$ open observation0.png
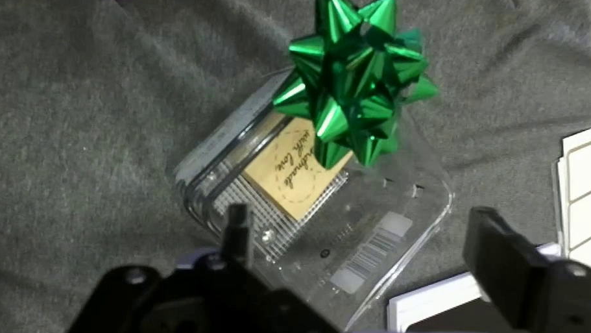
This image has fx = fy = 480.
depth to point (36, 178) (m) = 0.238
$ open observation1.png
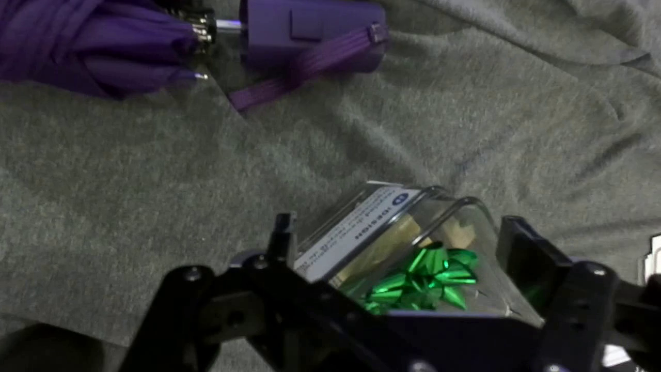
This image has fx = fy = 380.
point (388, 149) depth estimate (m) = 0.248
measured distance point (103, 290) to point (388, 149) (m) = 0.188
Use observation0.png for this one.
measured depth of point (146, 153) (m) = 0.262
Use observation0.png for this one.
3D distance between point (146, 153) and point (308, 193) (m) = 0.092
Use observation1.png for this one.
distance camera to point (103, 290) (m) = 0.211
